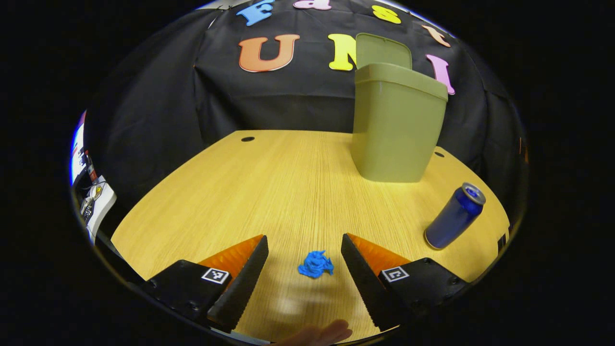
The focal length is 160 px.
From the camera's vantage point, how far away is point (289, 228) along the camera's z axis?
0.667 ft

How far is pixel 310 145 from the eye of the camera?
1.548 feet

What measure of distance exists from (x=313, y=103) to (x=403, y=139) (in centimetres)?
49.3

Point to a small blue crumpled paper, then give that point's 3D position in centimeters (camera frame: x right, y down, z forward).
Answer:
(315, 264), at (1.0, 11.0, 14.5)

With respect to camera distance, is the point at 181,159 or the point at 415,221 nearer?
the point at 415,221

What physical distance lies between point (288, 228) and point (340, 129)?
61.0 cm

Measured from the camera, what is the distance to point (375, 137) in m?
0.260

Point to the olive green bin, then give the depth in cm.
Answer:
[396, 129], 23.7 cm

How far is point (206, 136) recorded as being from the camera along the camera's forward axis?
68.6cm

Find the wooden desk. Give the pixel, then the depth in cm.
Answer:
[269, 187], 28.2 cm

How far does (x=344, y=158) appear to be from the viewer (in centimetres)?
40.0

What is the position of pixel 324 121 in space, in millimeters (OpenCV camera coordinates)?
(79, -288, 656)

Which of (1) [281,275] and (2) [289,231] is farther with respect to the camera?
(2) [289,231]

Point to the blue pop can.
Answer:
[454, 216]

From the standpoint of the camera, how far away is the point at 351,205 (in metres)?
0.244

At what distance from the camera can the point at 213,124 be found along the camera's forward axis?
2.153 feet

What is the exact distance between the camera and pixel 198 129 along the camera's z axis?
636 millimetres

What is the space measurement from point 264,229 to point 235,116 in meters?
0.678

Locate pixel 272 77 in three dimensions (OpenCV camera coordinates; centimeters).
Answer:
(-15.3, -50.5, 54.1)

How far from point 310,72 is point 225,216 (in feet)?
2.285

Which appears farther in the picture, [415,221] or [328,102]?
[328,102]
